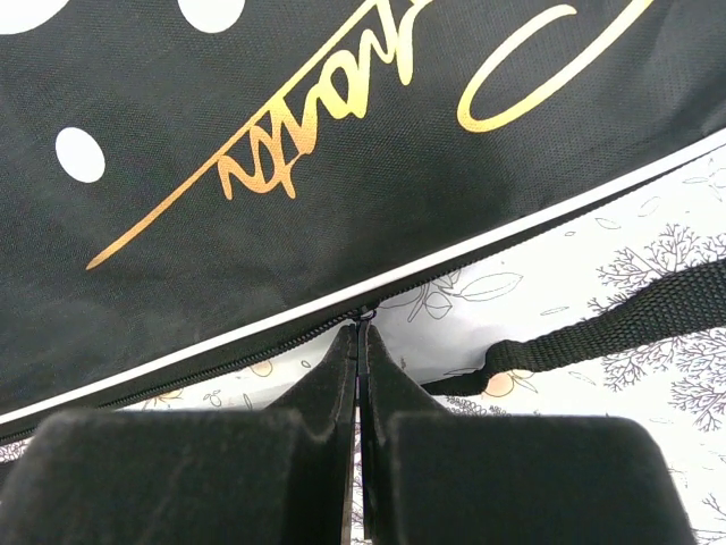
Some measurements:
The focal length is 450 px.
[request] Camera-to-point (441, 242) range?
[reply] 14.0 cm.
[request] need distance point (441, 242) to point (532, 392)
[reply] 6.5 cm.
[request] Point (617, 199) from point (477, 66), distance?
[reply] 5.8 cm.
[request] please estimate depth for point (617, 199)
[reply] 13.2 cm.
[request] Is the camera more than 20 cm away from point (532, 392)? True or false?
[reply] False.
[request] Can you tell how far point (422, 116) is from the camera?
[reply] 12.6 cm.
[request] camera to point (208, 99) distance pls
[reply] 13.0 cm.
